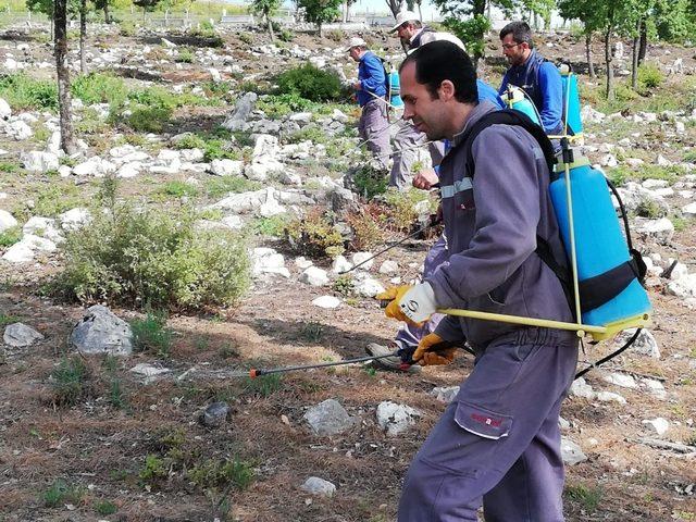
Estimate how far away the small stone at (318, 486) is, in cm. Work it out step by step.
Endpoints: (303, 482), (335, 492)
Physical span ≈ 16.7 cm
Span in the image = √((335 - 303)² + (492 - 482)²) = 34 px
Focal length ≈ 800 px
Depth = focal length · physical span / span in the image = 800 · 16.7 / 34 = 392.9 cm
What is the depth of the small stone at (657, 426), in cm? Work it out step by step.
Endpoints: (642, 420), (666, 432)
Physical span ≈ 16.9 cm
Span in the image = √((666 - 642)² + (432 - 420)²) = 27 px
Depth = focal length · physical span / span in the image = 800 · 16.9 / 27 = 500.7 cm
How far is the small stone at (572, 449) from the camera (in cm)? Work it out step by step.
Endpoints: (566, 437), (566, 464)
Physical span ≈ 15.5 cm
Span in the image = 464 - 437 = 27 px
Depth = focal length · physical span / span in the image = 800 · 15.5 / 27 = 459.3 cm
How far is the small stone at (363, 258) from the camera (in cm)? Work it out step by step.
Endpoints: (349, 258), (372, 255)
Physical span ≈ 23.4 cm
Span in the image = √((372 - 349)² + (258 - 255)²) = 23 px
Depth = focal length · physical span / span in the image = 800 · 23.4 / 23 = 813.9 cm
